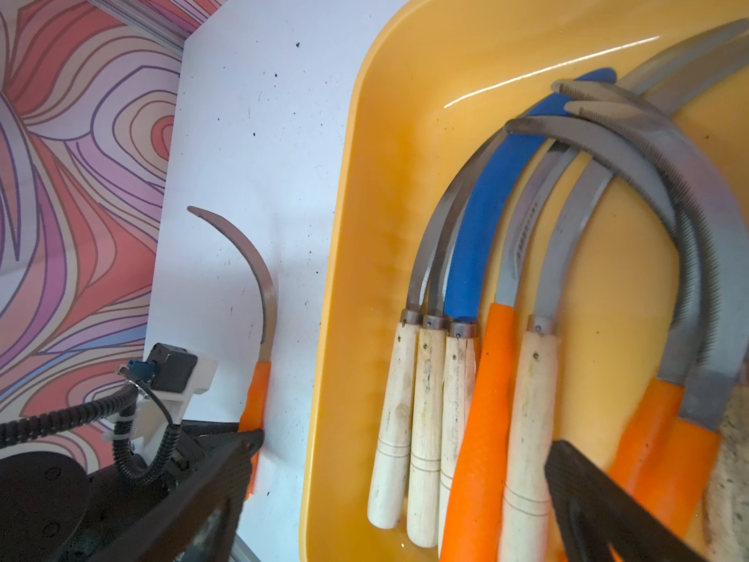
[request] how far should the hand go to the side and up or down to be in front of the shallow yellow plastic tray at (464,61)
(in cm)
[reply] 4.0 to the right and 11.7 up
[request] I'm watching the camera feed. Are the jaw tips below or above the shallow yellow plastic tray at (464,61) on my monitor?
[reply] below
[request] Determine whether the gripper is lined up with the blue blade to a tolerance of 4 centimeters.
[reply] no
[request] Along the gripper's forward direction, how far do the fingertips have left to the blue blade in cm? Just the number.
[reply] 15.3
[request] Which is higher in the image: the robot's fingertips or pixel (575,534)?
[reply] the robot's fingertips
